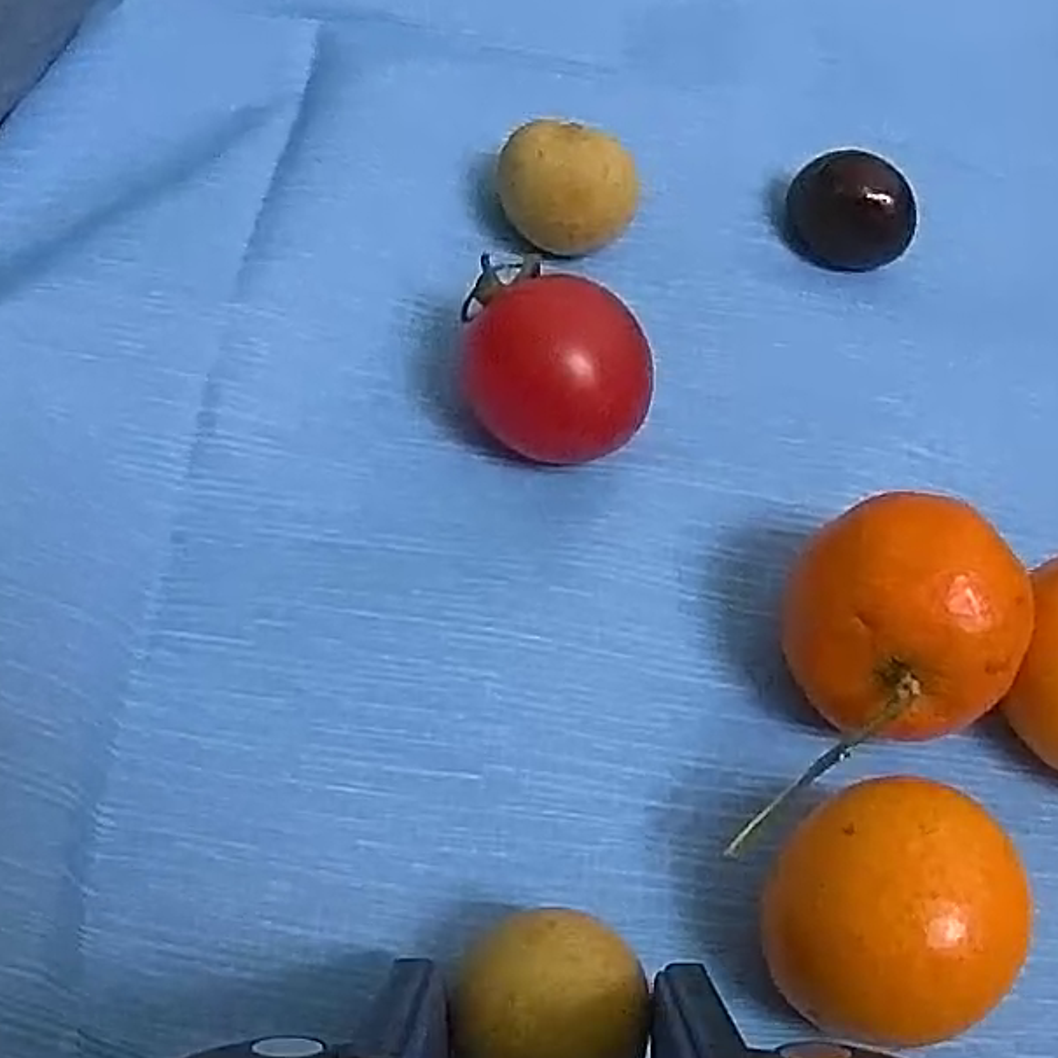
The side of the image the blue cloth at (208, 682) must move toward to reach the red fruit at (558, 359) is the right.
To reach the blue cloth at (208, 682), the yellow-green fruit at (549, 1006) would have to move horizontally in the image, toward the left.
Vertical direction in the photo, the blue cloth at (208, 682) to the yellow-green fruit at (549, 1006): down.
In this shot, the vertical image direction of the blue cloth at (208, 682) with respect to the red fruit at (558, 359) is down.
